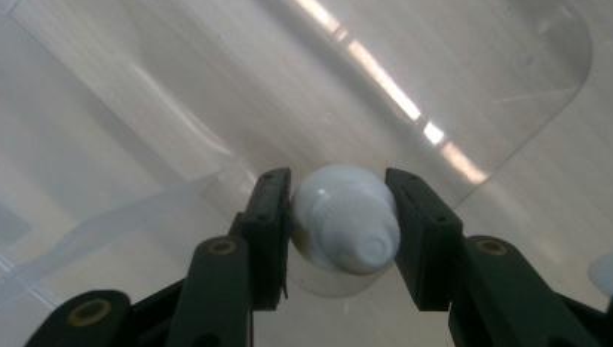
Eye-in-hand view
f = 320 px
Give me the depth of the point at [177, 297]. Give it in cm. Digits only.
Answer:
6.6
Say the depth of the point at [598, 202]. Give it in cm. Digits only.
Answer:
15.4
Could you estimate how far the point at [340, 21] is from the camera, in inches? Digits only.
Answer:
5.7
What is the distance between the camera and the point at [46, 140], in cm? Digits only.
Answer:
16.0
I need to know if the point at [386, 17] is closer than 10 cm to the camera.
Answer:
No.
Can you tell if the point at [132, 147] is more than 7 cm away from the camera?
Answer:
Yes.
